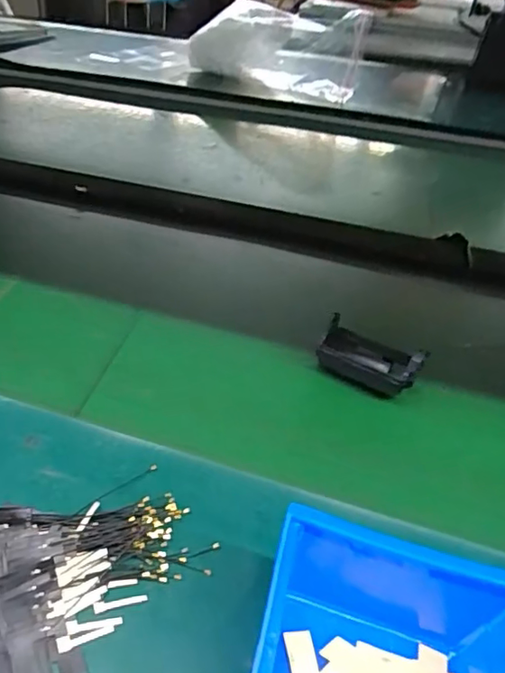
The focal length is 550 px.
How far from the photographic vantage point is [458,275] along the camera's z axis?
0.567 metres

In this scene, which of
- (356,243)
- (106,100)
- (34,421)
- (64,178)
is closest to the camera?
(34,421)

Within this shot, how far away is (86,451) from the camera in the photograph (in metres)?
0.335

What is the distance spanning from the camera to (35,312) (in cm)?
45.5

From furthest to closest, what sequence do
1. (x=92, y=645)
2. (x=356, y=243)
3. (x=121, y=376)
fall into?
(x=356, y=243), (x=121, y=376), (x=92, y=645)

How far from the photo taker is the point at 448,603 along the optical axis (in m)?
0.286

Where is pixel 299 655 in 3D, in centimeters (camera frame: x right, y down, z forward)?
(1.9, 15.5, 26.5)

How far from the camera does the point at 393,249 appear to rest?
58.2 cm

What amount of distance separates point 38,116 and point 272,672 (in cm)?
79.4

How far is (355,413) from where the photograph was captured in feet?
1.371

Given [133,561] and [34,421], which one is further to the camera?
[34,421]

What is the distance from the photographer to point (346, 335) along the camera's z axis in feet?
1.515

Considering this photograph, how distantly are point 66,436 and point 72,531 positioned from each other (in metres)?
0.073

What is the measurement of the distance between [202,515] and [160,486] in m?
0.030

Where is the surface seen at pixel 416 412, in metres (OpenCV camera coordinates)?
(0.111, 0.058, 0.427)

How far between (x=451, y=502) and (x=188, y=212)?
15.24 inches

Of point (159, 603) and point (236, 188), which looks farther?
point (236, 188)

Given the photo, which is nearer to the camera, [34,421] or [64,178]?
[34,421]

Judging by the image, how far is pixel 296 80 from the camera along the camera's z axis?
99.5 cm

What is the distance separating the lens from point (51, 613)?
10.08 inches

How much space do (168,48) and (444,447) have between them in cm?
98.7

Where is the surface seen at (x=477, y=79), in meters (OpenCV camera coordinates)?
(0.395, -0.470, 1.153)

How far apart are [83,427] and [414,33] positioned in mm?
1148
